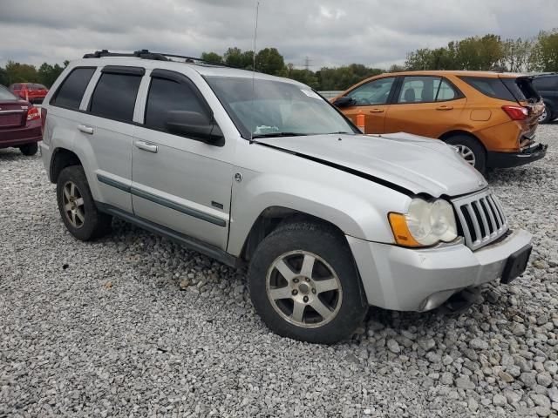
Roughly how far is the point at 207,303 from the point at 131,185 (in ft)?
3.80

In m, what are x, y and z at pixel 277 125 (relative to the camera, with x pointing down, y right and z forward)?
(-0.61, -0.01, 3.38)

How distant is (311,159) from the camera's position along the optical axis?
9.08 feet

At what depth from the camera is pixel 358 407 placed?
7.72ft

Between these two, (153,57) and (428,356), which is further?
(153,57)

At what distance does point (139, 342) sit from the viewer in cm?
287

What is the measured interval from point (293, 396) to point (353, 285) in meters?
0.68

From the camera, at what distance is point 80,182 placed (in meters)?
4.26

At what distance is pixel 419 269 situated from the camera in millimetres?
2375

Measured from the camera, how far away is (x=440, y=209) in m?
2.55

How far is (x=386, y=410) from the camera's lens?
2344mm

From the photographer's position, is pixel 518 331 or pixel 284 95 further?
pixel 284 95

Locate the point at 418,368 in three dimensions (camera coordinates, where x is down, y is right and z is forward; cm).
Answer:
(94, 82, 270)

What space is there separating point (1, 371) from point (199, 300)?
1312 mm

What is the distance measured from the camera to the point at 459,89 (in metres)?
7.00

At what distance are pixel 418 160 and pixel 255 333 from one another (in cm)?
153

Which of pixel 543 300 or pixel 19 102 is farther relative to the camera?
pixel 19 102

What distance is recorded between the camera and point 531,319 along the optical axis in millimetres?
3189

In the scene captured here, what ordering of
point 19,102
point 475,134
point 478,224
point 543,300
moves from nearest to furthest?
point 478,224, point 543,300, point 475,134, point 19,102

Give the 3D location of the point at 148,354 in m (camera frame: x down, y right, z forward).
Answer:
(0.87, -0.78, 2.75)

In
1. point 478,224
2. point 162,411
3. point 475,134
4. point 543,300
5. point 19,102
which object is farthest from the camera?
point 19,102

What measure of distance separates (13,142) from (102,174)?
6496 millimetres

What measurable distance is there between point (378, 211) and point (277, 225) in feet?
2.69
